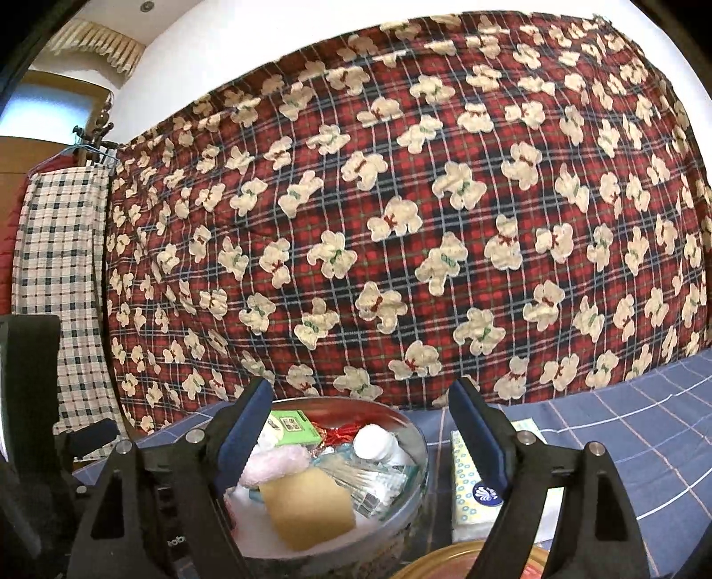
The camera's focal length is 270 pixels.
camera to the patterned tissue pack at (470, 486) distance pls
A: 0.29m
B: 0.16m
B
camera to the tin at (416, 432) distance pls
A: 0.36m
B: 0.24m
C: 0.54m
B
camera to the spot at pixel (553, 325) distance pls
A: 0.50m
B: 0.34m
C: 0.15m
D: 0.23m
B
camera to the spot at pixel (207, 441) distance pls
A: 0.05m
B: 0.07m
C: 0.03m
B
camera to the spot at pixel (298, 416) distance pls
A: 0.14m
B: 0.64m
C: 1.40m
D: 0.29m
D
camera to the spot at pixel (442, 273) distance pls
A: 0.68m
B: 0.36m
B
